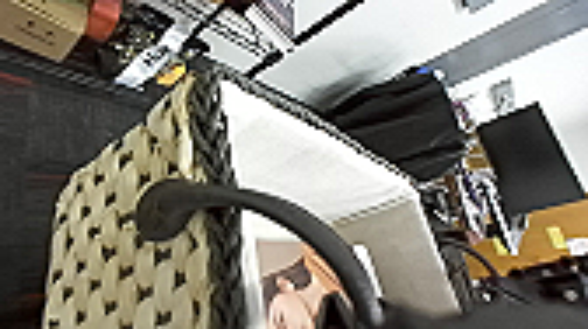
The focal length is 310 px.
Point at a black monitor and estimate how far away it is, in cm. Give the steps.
Location: (537, 176)
Opposite edges: (513, 112), (545, 205)
Size in the image = √((545 − 513)² + (205 − 112)²) = 98 px
Physical size ≈ 55.3 cm
Depth = focal length × physical size / size in the image = 310 × 55.3 / 98 = 174.9 cm
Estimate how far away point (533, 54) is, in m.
1.908
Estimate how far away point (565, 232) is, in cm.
383.5
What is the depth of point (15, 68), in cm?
88.6
